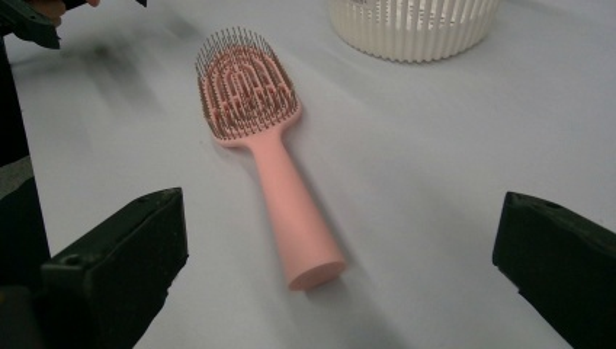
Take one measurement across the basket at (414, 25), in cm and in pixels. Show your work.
True span ≈ 12.5 cm
Edge pixels: (336, 31), (488, 31)
Span in pixels = 488 − 336 = 152 px
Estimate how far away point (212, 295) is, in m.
0.171
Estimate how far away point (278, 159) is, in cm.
19.1
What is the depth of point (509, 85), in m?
0.229
